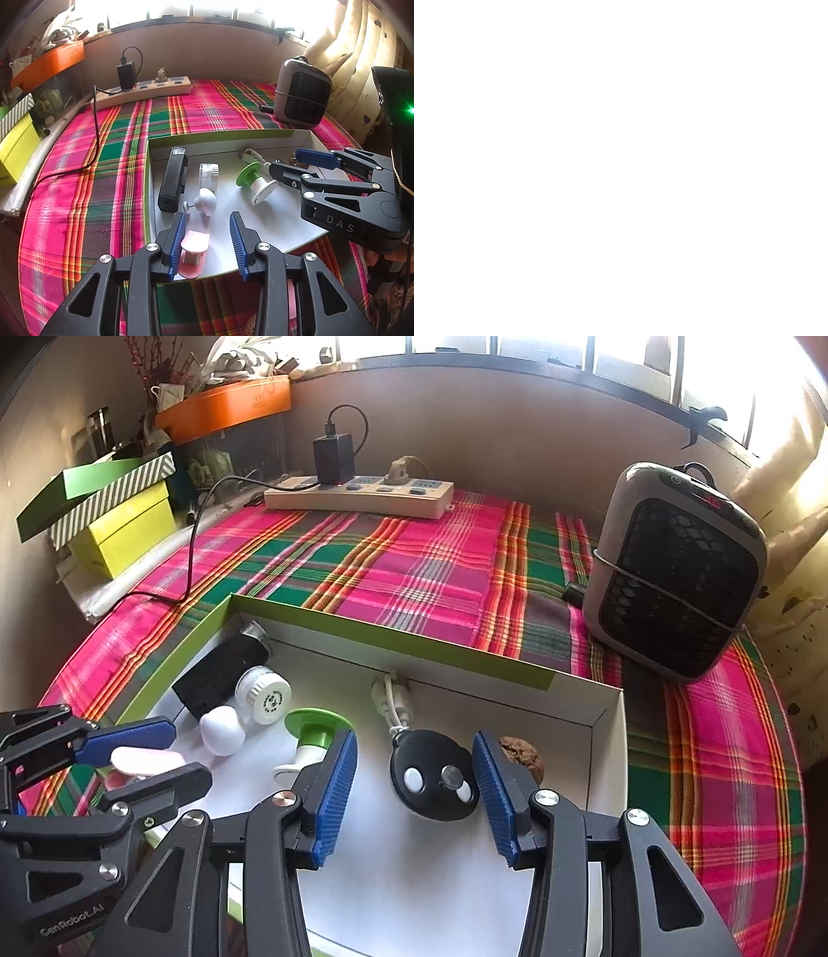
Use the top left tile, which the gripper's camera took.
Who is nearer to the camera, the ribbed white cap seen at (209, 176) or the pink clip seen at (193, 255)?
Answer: pink clip
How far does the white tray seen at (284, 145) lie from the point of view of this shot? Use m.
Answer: 0.222
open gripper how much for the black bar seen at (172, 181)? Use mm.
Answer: 22
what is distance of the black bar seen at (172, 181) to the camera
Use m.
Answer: 0.143
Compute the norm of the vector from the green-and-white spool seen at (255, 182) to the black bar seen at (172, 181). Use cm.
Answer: 7.9
